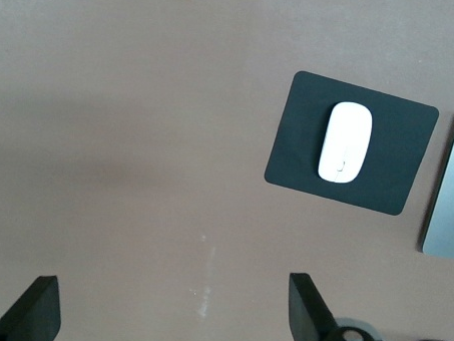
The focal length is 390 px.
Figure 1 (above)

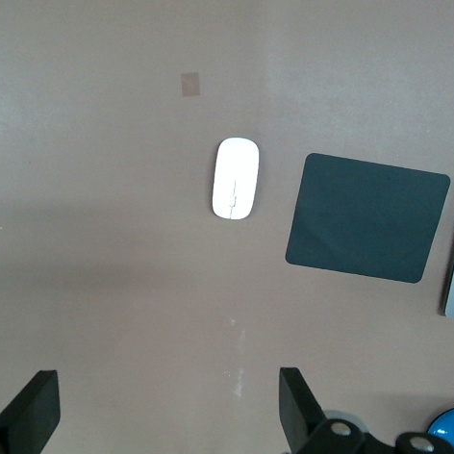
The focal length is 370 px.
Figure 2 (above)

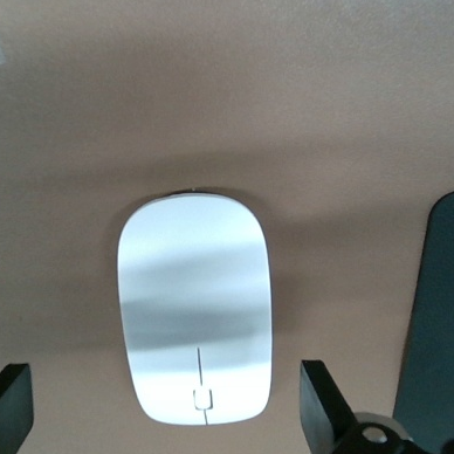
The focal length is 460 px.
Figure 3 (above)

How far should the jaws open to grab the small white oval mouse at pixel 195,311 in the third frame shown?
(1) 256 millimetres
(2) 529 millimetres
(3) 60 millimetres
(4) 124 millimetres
(3)
